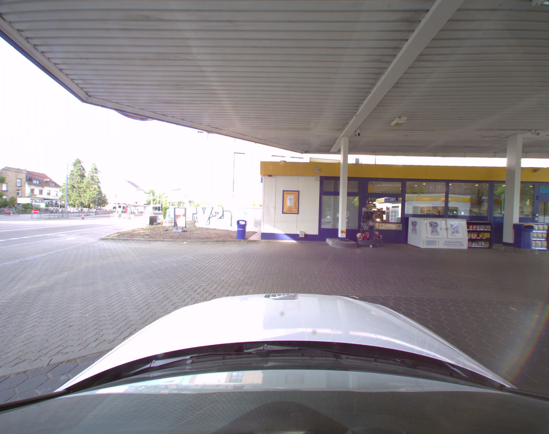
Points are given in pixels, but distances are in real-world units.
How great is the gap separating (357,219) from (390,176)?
91.2 inches

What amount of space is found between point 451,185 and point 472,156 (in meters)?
1.83

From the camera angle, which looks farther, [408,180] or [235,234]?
[235,234]

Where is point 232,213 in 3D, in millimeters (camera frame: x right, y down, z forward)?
(-3456, -137, 15645)

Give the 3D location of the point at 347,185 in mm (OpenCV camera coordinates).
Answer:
(3114, -1348, 9314)

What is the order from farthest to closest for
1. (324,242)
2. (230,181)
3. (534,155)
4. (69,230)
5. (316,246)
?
1. (230,181)
2. (69,230)
3. (534,155)
4. (324,242)
5. (316,246)

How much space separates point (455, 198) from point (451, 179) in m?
5.94

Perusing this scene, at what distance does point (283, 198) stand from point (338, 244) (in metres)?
3.14

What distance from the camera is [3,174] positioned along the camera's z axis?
56.5m

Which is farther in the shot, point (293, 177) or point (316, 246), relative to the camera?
point (293, 177)

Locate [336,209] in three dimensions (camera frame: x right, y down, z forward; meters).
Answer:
(2.65, -0.27, 9.36)

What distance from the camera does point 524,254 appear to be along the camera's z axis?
745cm

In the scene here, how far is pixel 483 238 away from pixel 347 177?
6381mm

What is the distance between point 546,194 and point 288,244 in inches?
454

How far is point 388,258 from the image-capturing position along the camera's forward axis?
654cm

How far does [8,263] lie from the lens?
20.8ft

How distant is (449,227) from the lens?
8.23 metres

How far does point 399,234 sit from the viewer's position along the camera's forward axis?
924 centimetres

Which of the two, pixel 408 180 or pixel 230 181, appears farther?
pixel 230 181

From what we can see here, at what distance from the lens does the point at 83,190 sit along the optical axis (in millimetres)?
63023

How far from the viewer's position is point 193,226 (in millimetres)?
18740

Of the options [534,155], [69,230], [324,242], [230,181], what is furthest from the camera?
[230,181]

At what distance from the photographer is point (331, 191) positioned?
930cm
